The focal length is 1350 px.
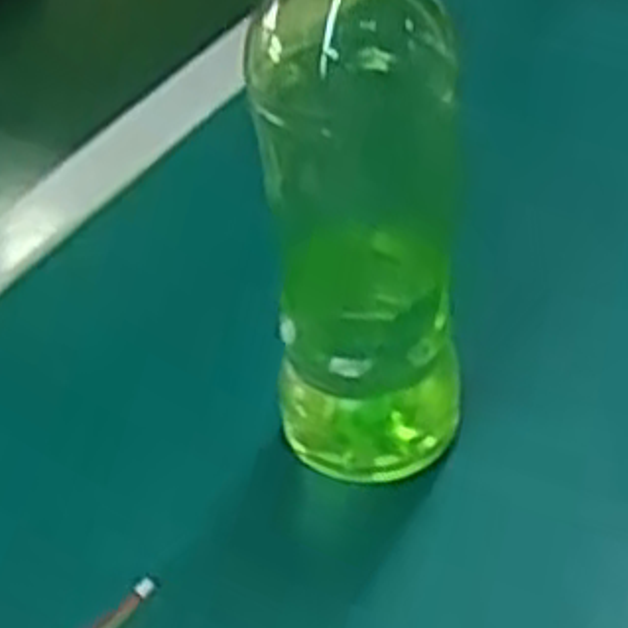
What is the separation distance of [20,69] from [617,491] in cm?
156.9

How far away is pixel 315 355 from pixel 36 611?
0.541 ft

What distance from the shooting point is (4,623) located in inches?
21.12

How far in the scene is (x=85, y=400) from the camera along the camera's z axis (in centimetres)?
50.8

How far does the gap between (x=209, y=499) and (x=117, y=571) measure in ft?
0.18

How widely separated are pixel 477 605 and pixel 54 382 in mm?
177

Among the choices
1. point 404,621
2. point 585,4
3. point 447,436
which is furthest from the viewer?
point 585,4

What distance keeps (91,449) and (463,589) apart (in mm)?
151

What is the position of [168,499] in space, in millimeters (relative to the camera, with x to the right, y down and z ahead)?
(-55, 70, 511)

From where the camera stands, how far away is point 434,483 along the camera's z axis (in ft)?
1.64

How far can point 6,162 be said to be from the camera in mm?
1990

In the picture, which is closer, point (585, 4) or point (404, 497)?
point (404, 497)

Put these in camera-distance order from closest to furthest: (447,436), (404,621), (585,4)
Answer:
1. (404,621)
2. (447,436)
3. (585,4)

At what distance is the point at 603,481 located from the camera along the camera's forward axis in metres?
0.49

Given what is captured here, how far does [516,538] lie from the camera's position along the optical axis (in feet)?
1.55

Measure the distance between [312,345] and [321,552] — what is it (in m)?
0.08

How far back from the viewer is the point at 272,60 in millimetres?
418

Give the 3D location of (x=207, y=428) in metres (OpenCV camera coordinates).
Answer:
(-0.039, 0.042, 0.495)

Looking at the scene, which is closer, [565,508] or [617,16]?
[565,508]

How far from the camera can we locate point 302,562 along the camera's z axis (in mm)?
485

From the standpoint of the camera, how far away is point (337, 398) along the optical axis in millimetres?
474

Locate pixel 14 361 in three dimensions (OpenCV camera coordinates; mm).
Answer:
(-111, 18, 509)
